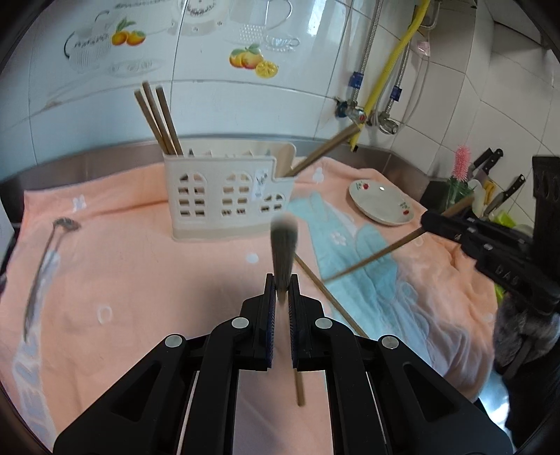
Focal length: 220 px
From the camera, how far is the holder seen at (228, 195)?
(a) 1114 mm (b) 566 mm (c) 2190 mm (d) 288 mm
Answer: (d)
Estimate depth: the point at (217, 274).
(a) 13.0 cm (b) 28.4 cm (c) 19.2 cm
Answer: (b)
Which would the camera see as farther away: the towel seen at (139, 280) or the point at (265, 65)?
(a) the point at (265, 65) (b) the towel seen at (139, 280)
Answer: (a)
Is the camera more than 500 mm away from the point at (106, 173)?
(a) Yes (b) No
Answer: (b)
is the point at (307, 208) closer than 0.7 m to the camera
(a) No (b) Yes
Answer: (b)
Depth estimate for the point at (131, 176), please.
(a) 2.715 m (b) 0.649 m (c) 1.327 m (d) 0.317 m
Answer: (d)
